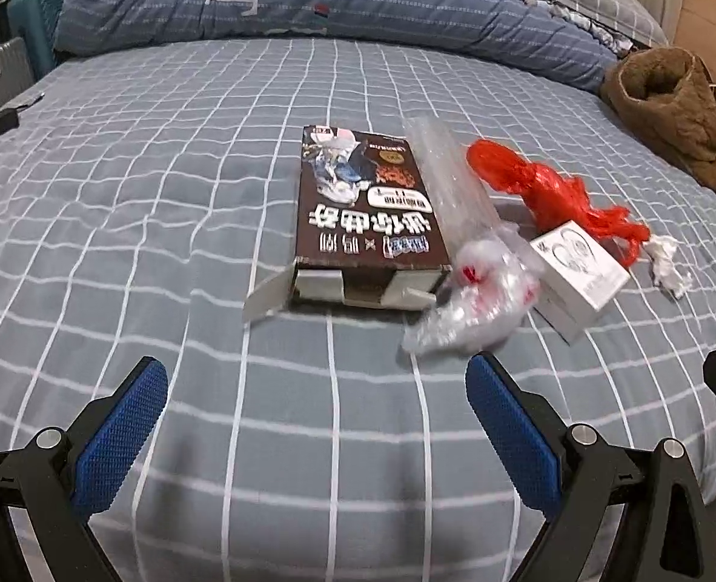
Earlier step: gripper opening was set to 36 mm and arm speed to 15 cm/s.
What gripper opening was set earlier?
The gripper opening was set to 36 mm.

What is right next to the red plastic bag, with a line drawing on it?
A small white box is right next to the red plastic bag.

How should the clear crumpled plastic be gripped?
Pinch a bunched part gently.

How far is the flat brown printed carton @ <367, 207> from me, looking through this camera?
229 millimetres

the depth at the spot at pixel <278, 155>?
339 millimetres

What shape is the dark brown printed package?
It is a rectangular box.

